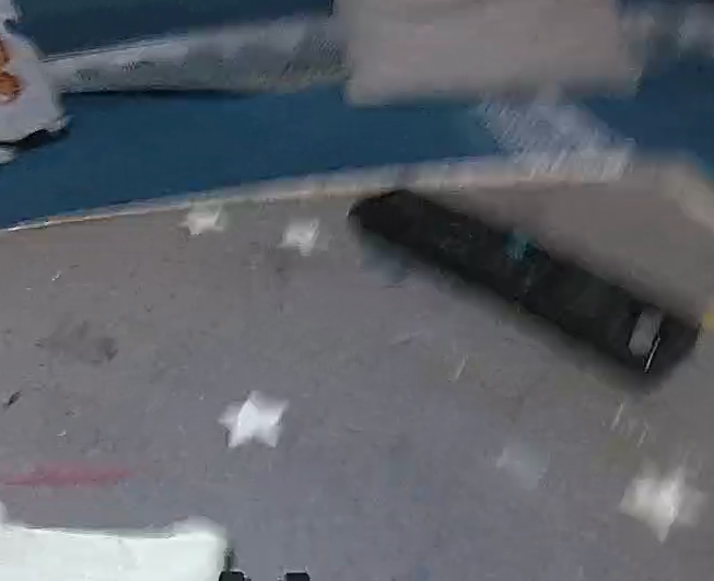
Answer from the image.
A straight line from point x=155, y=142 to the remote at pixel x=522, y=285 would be 47.1 in long.
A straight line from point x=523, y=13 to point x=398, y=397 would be 56.0 in long.
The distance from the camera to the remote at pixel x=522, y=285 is 12.5 in.
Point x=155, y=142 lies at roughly 55.3 in from the camera.
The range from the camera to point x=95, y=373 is 11.7 in.
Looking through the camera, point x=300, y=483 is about 9.7 in away.
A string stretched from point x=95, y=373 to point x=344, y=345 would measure 3.8 in.
